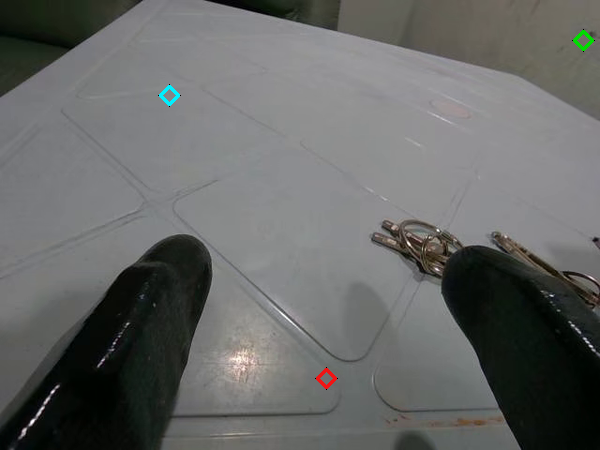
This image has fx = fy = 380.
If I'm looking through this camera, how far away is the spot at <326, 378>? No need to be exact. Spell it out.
One hundred thirteen millimetres

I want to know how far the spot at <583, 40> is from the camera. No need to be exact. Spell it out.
Eight hundred fifty millimetres

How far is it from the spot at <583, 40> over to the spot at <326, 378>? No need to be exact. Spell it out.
One thousand sixty-one millimetres

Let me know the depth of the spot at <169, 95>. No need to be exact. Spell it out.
Two hundred sixty-three millimetres

